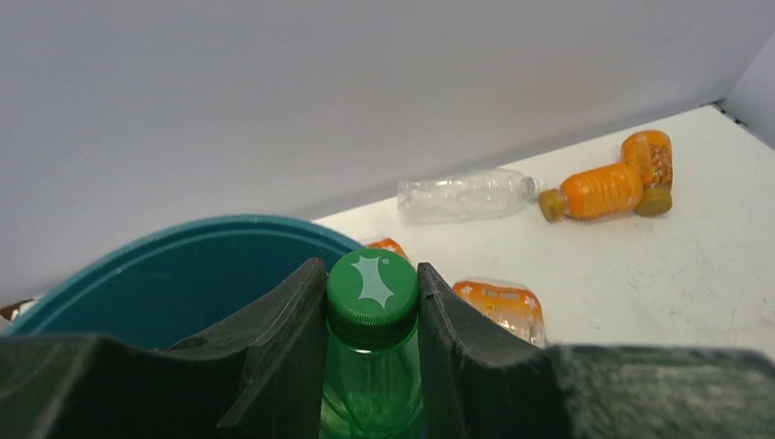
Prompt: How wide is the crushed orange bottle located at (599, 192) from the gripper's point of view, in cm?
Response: Maybe 6.0 centimeters.

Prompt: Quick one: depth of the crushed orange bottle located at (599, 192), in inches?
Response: About 20.0 inches.

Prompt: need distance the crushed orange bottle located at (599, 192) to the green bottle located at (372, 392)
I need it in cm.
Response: Straight line: 47.6 centimeters.

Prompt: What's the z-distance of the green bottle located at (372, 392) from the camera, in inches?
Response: About 5.3 inches from the camera.

